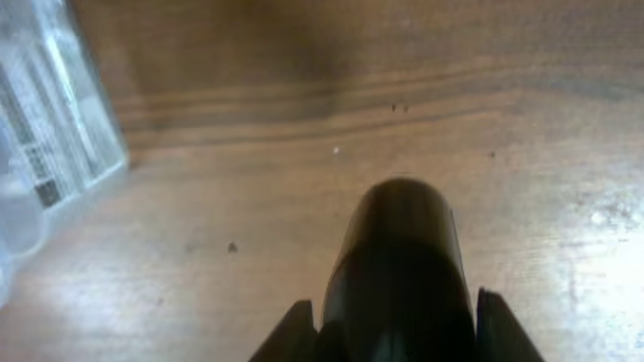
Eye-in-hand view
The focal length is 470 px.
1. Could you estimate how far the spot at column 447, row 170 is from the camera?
~22.0 cm
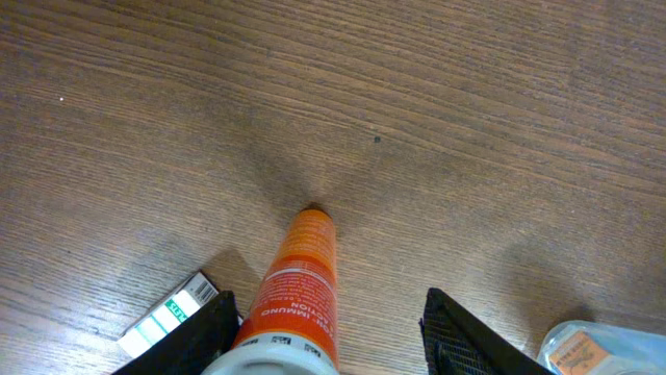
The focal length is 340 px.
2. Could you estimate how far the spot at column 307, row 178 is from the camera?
~19.3 cm
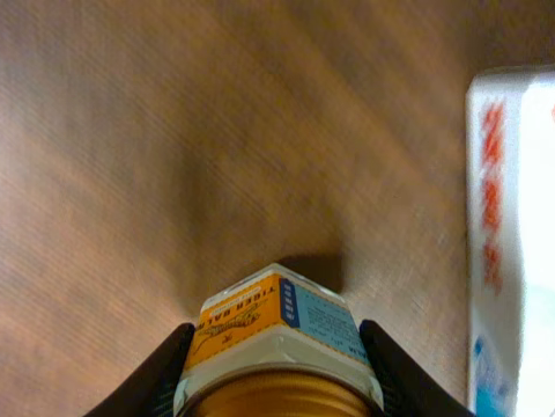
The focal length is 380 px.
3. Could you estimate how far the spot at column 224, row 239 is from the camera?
~10.0 cm
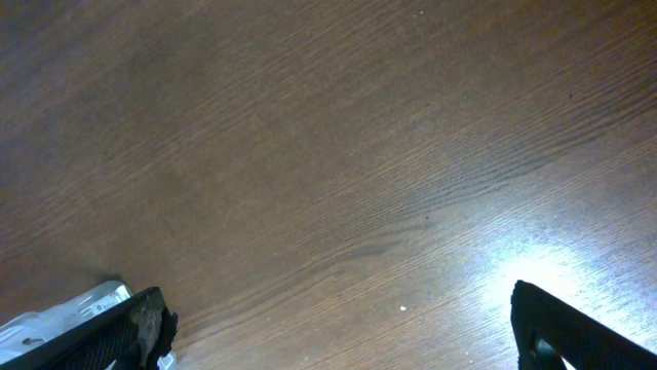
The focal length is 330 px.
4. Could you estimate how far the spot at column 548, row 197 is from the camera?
~29.8 cm
